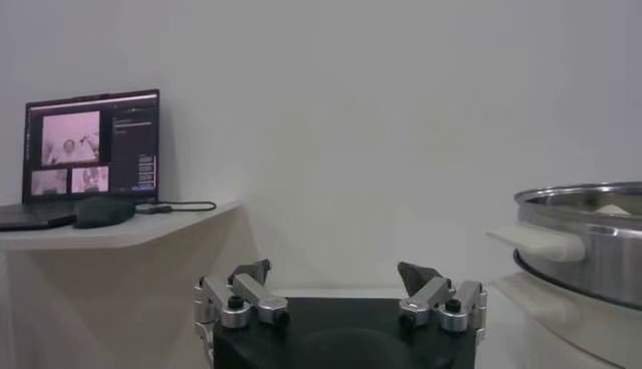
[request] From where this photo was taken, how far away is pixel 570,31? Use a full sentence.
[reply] The distance from the camera to pixel 570,31 comes out to 622 mm.
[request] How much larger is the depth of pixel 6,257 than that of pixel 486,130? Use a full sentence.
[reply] How much farther pixel 6,257 is than pixel 486,130 from the camera: 197 mm.
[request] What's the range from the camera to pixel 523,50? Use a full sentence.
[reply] Pixel 523,50 is at a depth of 635 mm.
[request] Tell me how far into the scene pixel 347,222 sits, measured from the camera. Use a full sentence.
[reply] The range from the camera to pixel 347,222 is 703 mm.
